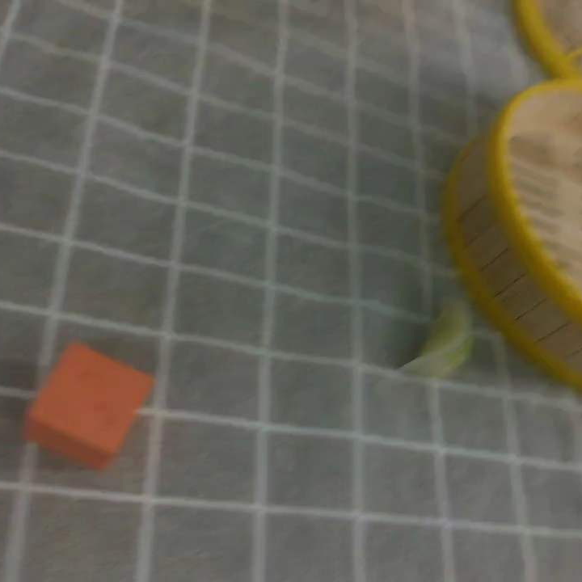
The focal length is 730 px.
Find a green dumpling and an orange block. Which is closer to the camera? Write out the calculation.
Green dumpling: at (444, 344), depth: about 39.4 cm
Orange block: at (88, 403), depth: about 27.6 cm
Compare the depths: 27.6 < 39.4
Answer: orange block
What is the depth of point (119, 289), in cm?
33.1
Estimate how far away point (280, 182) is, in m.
0.391
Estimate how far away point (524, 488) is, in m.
0.379
